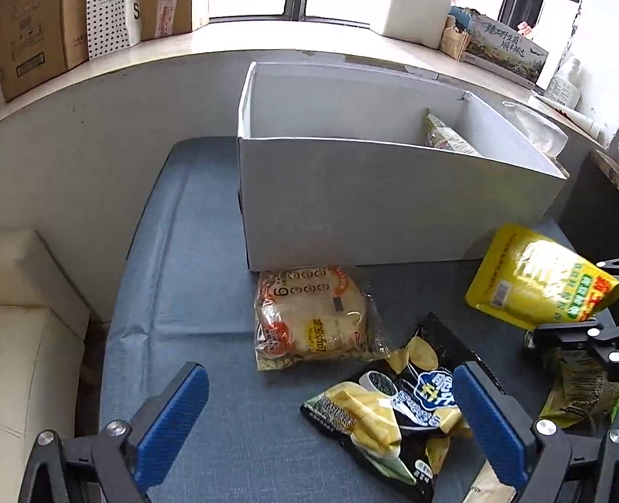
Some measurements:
Q: Depth estimate for the green packet located at column 449, row 137, please. Answer in a sentence.
A: Looking through the camera, the green packet located at column 449, row 137 is about 31.8 centimetres away.
Q: Depth estimate for the black chip bag located at column 396, row 417, please. Answer in a sentence.
A: Looking through the camera, the black chip bag located at column 396, row 417 is about 14.3 centimetres away.
Q: Depth estimate for the table located at column 193, row 330, please. Answer in a sentence.
A: Looking through the camera, the table located at column 193, row 330 is about 20.2 centimetres away.
Q: Depth estimate for point column 237, row 84, please. Answer in a sentence.
A: Looking through the camera, point column 237, row 84 is about 34.1 centimetres away.
Q: Depth estimate for the pouch located at column 541, row 280, please. Answer in a sentence.
A: Looking through the camera, the pouch located at column 541, row 280 is about 18.0 centimetres away.
Q: Depth estimate for point column 546, row 184, please. Answer in a sentence.
A: Looking through the camera, point column 546, row 184 is about 19.7 centimetres away.
Q: Pick the nearer of point column 246, row 30 and point column 121, row 103. Answer in a sentence.
A: Out of point column 246, row 30 and point column 121, row 103, closest to the camera is point column 121, row 103.
